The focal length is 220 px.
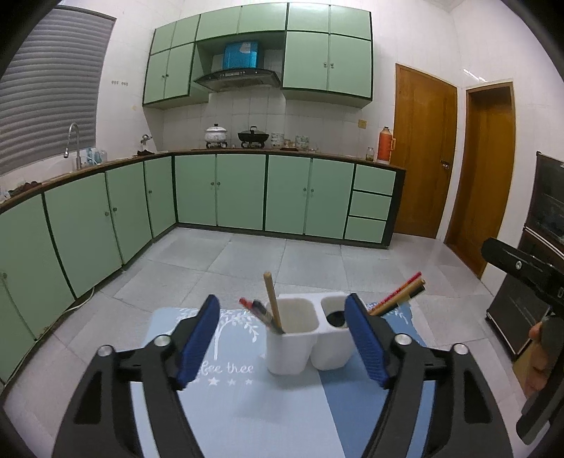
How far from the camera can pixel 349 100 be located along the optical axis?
64.42 inches

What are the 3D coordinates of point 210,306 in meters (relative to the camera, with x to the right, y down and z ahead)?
(-0.038, 0.035, 0.105)

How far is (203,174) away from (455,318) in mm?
2366

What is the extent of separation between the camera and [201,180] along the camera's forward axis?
6.142ft

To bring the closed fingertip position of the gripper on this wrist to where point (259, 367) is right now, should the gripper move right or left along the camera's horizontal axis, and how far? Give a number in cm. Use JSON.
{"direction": "left", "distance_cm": 3.8}

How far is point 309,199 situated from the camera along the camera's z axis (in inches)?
71.85

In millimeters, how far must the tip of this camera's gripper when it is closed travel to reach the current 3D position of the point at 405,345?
79

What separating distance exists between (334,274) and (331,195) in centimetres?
67.9

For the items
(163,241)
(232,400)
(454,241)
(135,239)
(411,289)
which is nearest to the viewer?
(411,289)

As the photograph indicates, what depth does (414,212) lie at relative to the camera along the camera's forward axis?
2264 millimetres

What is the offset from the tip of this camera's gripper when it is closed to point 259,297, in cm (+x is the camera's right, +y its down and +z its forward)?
(-13.5, 30.5, 111.4)

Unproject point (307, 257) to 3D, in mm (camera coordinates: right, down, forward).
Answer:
(202, 141, 1714)

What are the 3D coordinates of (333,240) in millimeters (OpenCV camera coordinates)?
(467, 10, 1956)

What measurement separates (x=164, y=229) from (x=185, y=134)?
120.3cm

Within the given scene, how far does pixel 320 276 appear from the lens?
147.8cm

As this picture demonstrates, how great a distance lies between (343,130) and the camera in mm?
2003

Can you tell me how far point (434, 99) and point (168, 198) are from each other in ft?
10.276

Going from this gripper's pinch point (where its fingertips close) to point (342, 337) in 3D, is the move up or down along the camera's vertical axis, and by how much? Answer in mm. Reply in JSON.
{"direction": "down", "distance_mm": 100}

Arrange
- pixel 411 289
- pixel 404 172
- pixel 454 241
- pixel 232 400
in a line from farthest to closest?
pixel 454 241 > pixel 404 172 > pixel 232 400 > pixel 411 289

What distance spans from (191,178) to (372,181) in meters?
1.636

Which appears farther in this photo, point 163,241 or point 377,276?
point 163,241

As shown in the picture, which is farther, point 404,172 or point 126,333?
point 404,172

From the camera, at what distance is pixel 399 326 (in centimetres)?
40.7

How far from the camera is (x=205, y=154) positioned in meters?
1.756

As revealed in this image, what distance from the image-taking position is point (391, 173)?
1612mm

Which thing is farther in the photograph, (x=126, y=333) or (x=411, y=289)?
(x=126, y=333)

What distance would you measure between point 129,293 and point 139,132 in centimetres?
176.3
